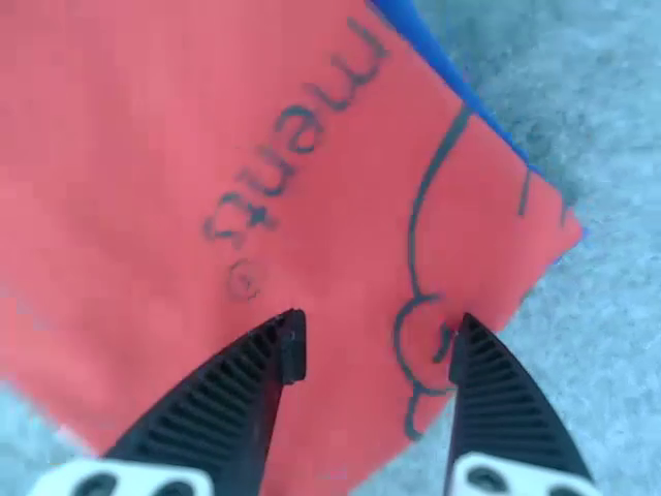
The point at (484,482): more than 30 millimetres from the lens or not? Yes
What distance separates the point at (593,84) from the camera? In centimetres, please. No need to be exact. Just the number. 16
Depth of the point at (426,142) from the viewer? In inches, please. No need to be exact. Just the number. 5
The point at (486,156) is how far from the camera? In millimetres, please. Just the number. 129
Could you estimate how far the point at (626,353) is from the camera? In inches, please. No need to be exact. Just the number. 7
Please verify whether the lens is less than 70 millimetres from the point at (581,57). No
